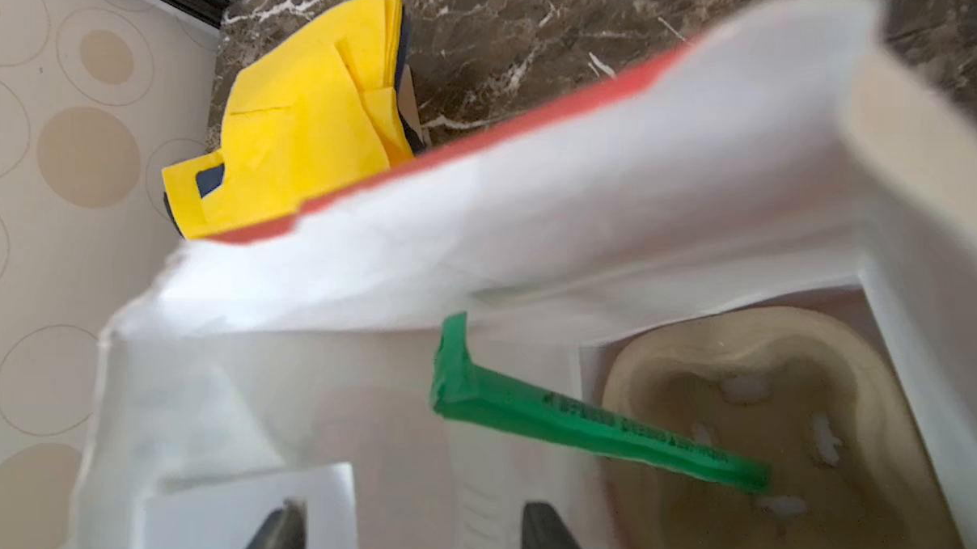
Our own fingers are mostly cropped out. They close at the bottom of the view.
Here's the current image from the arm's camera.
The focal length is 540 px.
Operator: The brown pulp cup tray at (787, 460): left or right of the hand?
Robot: right
Operator: Need depth of the brown pulp cup tray at (787, 460) from the camera. Report lengths in cm. Number only.
Robot: 23.3
